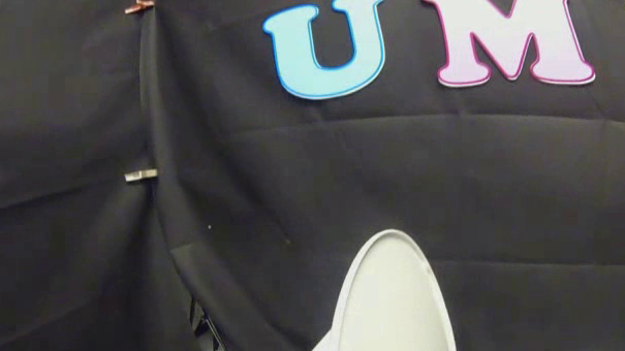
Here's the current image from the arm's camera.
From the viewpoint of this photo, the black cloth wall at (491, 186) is 65.8 cm away.
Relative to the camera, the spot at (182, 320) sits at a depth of 103.5 cm.
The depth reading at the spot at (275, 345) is 103.5 cm.
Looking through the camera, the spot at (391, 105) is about 72.0 cm away.
